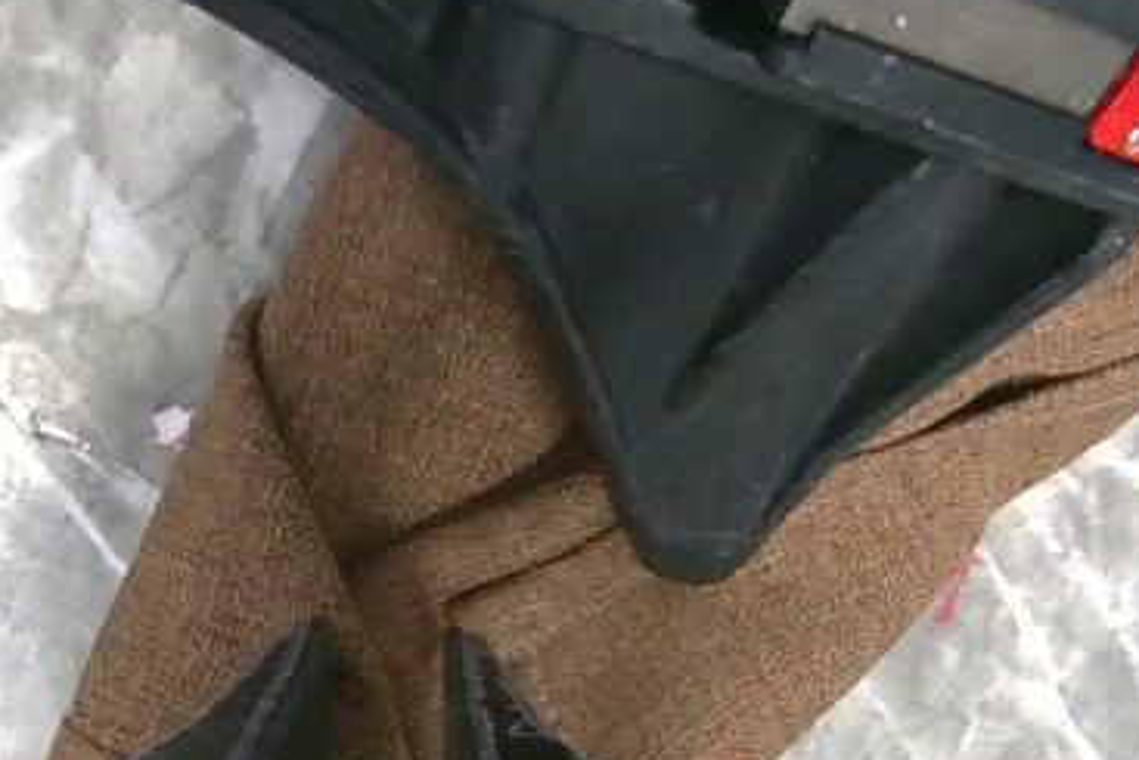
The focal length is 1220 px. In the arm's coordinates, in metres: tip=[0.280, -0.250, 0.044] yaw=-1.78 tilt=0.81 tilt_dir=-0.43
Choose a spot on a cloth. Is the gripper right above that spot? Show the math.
Cloth: pixel (386, 473)
Going straight down, the gripper lands at: (358, 622)
Gap right in the picture ~ 0.004 m
Gap up in the picture ~ 0.021 m
Picture right, in the arm's axes = (cos(yaw), sin(yaw)) = (cos(-1.78), sin(-1.78)) = (-0.208, -0.978)
Picture up, in the arm's axes = (-sin(yaw), cos(yaw)) = (0.978, -0.208)
Move = gap right * picture right + gap up * picture up = 0.004 * (-0.208, -0.978) + 0.021 * (0.978, -0.208) = (0.020, -0.008) m
New position = tip + move = (0.280, -0.250) + (0.020, -0.008) = (0.300, -0.258) m
Distance to move = sqrt(0.020**2 + (-0.008)**2) = 0.022 m
Lined up (within 0.02 m)? 0.022 >= 0.02, so no
